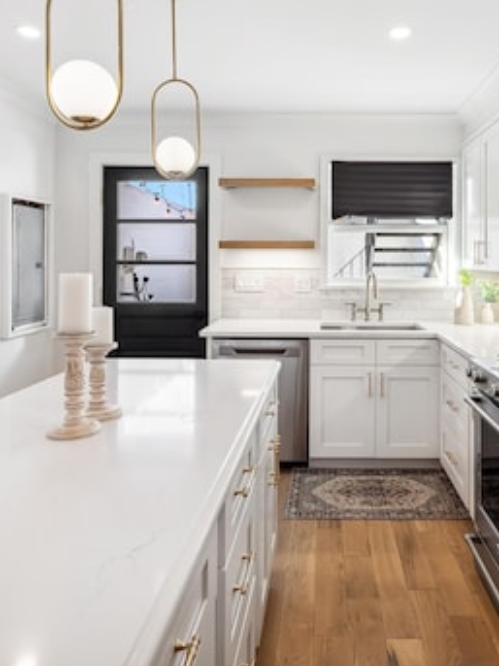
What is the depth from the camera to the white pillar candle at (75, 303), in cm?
143.2
